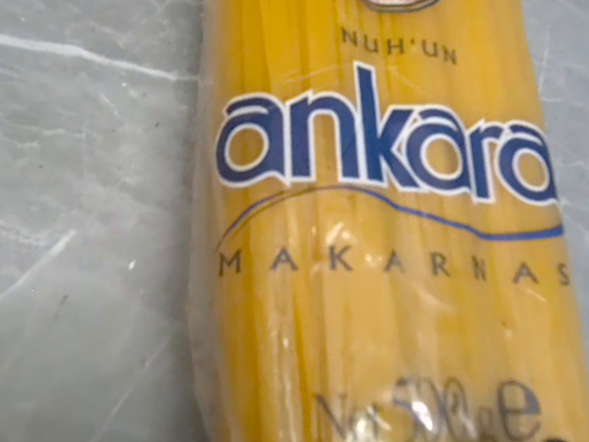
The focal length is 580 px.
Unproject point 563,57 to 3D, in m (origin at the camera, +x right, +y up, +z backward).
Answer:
(0.072, 0.043, -0.159)

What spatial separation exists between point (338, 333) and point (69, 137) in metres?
0.079

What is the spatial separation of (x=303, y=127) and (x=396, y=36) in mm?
29

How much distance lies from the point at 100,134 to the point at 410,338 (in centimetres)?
8.3

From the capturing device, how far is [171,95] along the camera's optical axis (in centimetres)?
14.0

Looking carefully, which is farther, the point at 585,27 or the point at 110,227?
the point at 585,27

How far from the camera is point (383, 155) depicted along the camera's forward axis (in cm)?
11.0

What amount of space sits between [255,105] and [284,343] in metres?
0.041

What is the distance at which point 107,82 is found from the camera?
0.139 m

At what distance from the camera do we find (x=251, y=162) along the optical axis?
0.106 metres

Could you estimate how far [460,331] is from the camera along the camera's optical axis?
0.348ft

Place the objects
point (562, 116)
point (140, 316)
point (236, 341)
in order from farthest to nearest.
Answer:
point (562, 116) → point (140, 316) → point (236, 341)

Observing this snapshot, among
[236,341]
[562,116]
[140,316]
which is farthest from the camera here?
[562,116]

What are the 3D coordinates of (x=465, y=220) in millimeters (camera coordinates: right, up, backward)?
(31, 1, -112)

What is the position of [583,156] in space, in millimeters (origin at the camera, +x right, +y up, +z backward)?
(73, 16, -152)

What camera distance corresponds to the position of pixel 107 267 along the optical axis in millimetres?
129

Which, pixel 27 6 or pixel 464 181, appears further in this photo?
pixel 27 6

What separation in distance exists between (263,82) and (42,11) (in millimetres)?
71

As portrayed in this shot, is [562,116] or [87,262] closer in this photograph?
[87,262]

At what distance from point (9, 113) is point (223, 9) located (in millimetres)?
59

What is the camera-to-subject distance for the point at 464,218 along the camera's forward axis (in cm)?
11.2

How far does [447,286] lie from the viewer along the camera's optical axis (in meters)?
0.107

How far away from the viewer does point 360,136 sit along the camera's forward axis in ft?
0.361
